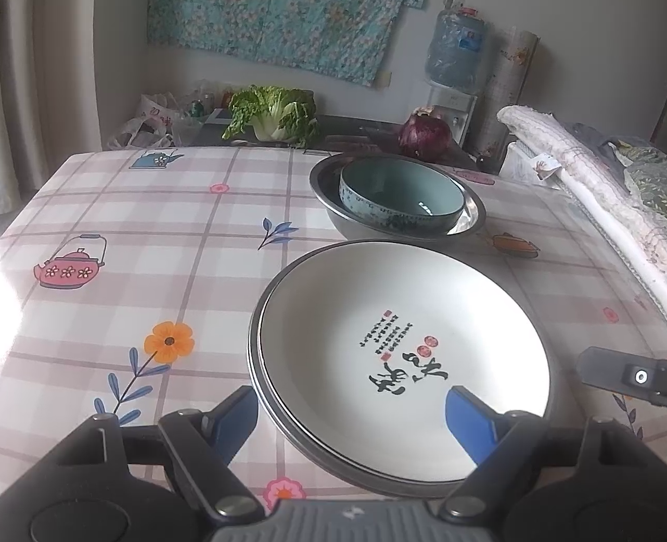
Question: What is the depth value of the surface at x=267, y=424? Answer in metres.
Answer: 0.207

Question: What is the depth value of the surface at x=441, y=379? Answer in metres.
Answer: 0.234

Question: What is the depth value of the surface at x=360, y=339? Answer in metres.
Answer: 0.252

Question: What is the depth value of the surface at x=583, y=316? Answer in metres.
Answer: 0.321

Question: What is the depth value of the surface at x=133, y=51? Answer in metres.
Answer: 1.494

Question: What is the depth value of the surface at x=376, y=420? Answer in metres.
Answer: 0.208

